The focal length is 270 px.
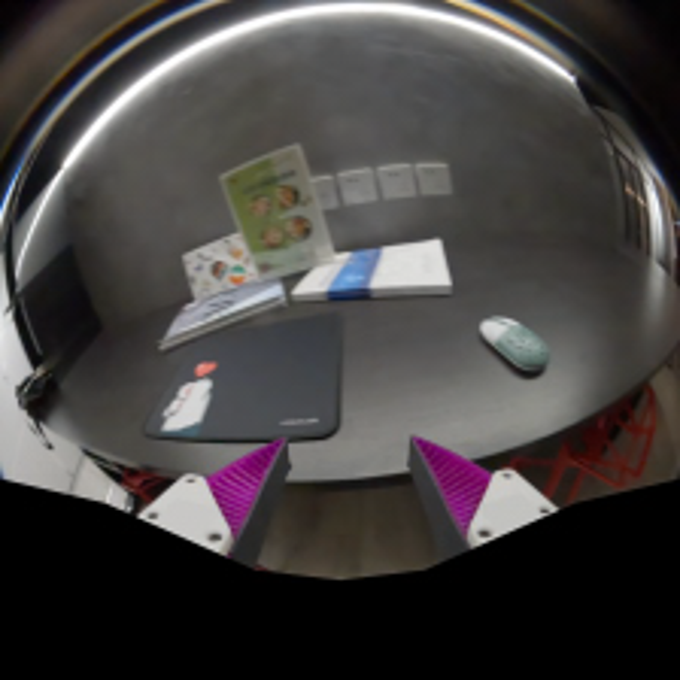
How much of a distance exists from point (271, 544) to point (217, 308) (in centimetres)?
106.9

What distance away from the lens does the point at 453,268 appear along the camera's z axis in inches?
20.61

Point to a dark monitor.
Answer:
[44,299]

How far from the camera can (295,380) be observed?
0.322 m

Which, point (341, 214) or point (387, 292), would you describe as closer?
point (387, 292)

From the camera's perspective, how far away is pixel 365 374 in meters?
0.312

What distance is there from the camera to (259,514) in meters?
0.086

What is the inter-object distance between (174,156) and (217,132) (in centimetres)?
15.6

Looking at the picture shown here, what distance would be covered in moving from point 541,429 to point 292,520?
120.5 cm

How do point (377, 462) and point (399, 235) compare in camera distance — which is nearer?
point (377, 462)

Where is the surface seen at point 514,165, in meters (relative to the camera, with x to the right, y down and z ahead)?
(0.502, -0.501, 0.503)

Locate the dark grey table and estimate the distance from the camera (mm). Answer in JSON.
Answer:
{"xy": [426, 380], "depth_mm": 282}

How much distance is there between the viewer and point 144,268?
2.331 ft

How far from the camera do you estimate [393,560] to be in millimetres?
770

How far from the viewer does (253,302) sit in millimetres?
558

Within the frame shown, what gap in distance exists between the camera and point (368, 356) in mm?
339

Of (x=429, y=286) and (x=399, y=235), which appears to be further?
(x=399, y=235)

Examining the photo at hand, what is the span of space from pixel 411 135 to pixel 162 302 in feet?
3.094

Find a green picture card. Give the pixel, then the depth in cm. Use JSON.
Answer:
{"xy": [262, 207], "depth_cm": 56.0}

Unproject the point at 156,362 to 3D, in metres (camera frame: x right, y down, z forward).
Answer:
(-0.383, 0.049, 0.453)

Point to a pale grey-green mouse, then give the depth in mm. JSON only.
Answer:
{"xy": [514, 344], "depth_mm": 260}
